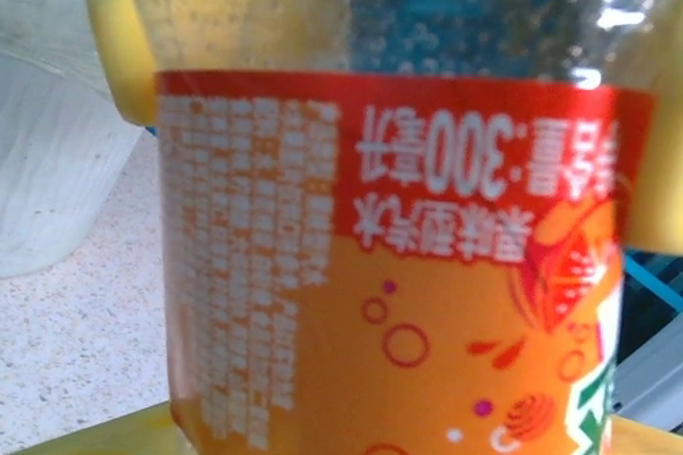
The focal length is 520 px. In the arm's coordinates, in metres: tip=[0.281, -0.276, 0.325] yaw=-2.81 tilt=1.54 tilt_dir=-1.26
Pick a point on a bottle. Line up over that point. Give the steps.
Bottle: at (395, 318)
Where the gripper would land: below the picture
Gap right in the picture ~ -0.020 m
Gap up in the picture ~ -0.022 m, after correcting for the viewing angle (in raw pixels, the point is above the landing spot)
Picture right, in the arm's axes = (cos(yaw), sin(yaw)) = (cos(-2.81), sin(-2.81)) = (-0.946, -0.326)
Picture up, in the arm's axes = (-sin(yaw), cos(yaw)) = (0.326, -0.946)
Move = gap right * picture right + gap up * picture up = -0.020 * (-0.946, -0.326) + (-0.022) * (0.326, -0.946) = (0.012, 0.027) m
Goal = tip + move = (0.281, -0.276) + (0.012, 0.027) = (0.293, -0.249) m
Distance to move = sqrt(0.012**2 + 0.027**2) = 0.030 m
Lined up already (within 0.02 m)? 0.030 >= 0.02, so no
